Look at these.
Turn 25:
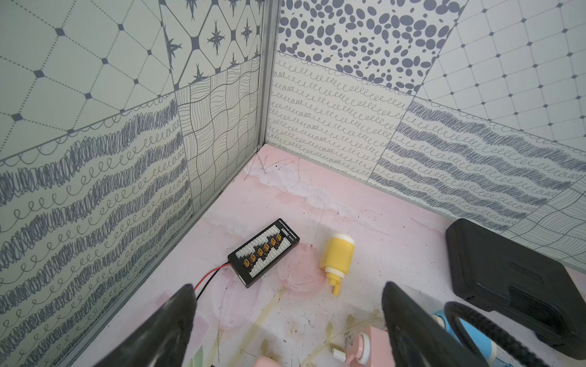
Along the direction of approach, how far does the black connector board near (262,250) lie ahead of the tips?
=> 248 millimetres
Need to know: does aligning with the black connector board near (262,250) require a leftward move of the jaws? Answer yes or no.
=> Yes
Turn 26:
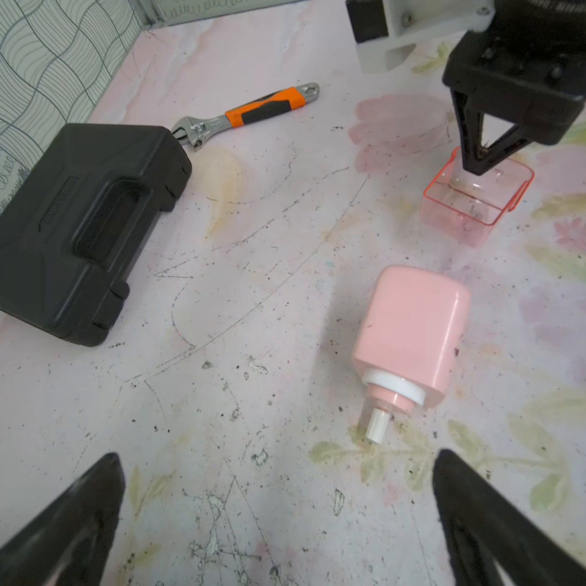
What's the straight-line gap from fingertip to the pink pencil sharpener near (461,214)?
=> 269 millimetres
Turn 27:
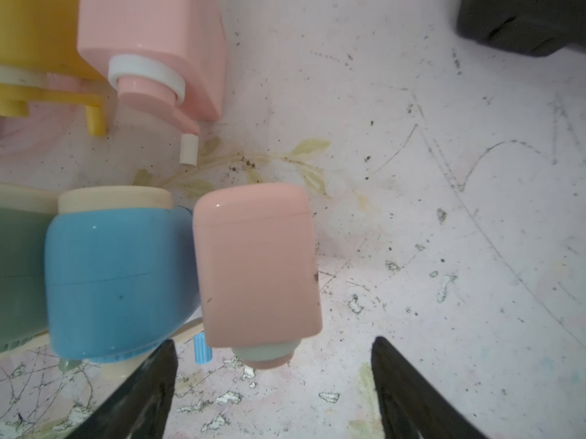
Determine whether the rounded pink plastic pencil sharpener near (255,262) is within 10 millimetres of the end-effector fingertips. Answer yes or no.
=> No
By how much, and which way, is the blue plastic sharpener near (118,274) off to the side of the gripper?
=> Left 63 millimetres
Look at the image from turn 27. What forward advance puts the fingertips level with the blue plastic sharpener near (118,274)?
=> 16 millimetres
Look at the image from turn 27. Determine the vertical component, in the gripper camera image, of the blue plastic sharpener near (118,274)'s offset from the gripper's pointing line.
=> Up 23 millimetres
